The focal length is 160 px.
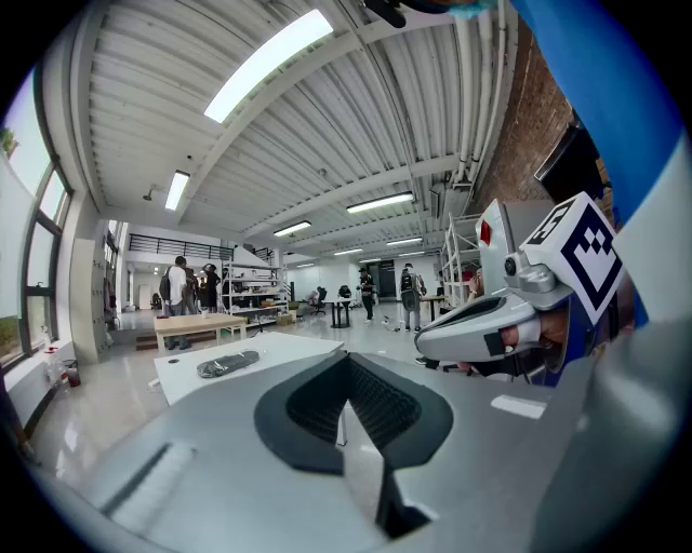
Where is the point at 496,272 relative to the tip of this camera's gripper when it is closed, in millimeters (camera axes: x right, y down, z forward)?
(1043, -62, 778)

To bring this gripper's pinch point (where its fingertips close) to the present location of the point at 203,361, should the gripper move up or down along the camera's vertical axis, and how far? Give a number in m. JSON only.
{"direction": "down", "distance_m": 0.334}

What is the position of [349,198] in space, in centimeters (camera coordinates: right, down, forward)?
(10.1, -147.0, 299.1)

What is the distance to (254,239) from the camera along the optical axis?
4593mm

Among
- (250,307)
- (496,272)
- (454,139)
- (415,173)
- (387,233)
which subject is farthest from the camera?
(387,233)

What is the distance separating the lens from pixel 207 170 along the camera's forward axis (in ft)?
5.01

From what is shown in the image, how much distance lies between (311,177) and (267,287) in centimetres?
344.2

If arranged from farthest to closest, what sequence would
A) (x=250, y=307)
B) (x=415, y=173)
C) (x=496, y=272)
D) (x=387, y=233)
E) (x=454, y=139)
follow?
1. (x=387, y=233)
2. (x=250, y=307)
3. (x=415, y=173)
4. (x=454, y=139)
5. (x=496, y=272)

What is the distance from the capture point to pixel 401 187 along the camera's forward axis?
8.666 ft

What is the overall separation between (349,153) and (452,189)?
177.9cm

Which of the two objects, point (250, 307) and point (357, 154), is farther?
point (250, 307)

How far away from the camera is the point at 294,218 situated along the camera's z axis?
3802mm

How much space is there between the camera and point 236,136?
1.19 metres

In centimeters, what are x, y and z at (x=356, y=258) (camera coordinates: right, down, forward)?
(41.7, -54.7, 577.6)

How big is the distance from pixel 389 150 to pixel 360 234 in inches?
130.11

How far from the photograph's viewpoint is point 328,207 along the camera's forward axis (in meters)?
3.34

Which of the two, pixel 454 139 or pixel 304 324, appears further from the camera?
pixel 304 324

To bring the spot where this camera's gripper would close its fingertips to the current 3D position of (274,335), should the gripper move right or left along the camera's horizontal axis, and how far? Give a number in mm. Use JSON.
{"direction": "left", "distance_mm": 496}

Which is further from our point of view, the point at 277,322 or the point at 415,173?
the point at 277,322

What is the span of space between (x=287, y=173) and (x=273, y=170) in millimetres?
213

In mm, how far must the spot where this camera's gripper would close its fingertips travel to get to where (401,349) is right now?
2901

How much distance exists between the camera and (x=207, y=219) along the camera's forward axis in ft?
10.30

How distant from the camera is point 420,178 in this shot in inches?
93.58

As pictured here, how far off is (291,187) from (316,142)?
1061 millimetres

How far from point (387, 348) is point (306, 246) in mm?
4069

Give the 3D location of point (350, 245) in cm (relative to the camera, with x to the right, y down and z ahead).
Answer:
(21.1, -95.2, 542.6)

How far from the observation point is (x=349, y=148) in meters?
1.76
